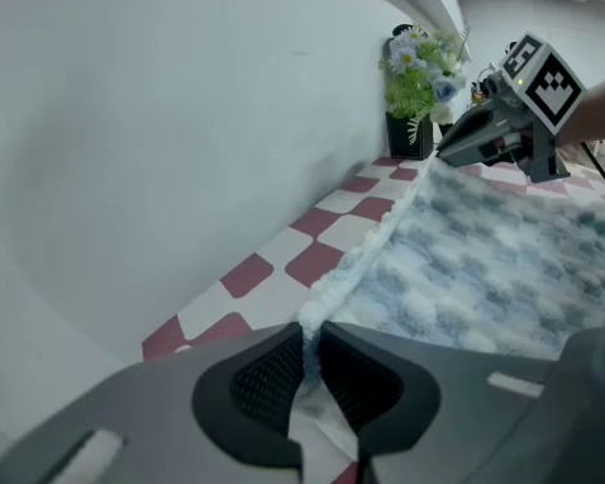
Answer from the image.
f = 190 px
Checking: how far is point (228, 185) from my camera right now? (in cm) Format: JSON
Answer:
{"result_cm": 28.5}
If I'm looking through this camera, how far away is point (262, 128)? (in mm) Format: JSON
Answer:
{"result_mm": 292}
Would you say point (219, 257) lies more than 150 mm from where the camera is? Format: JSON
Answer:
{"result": true}
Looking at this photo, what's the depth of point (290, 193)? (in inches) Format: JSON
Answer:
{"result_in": 14.6}
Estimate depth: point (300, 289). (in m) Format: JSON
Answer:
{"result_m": 0.207}
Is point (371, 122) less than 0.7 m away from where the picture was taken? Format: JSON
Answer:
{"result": true}
